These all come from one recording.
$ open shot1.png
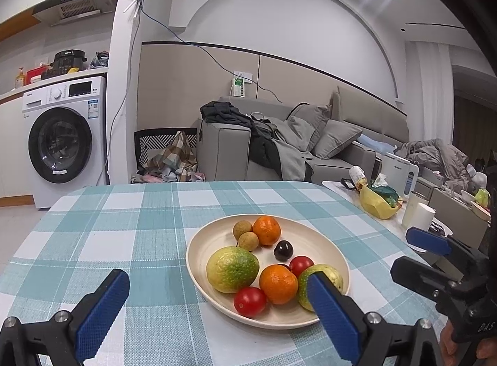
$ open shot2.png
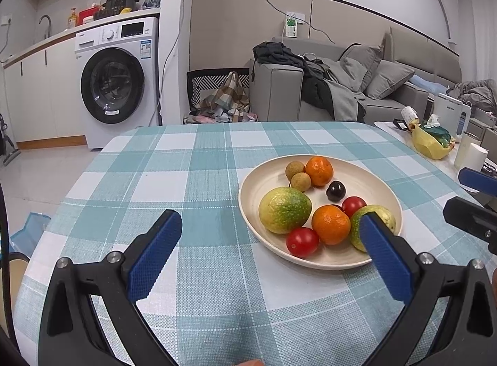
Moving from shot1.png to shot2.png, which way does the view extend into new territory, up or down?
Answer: Down
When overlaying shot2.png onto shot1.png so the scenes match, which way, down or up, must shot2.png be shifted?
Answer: Down
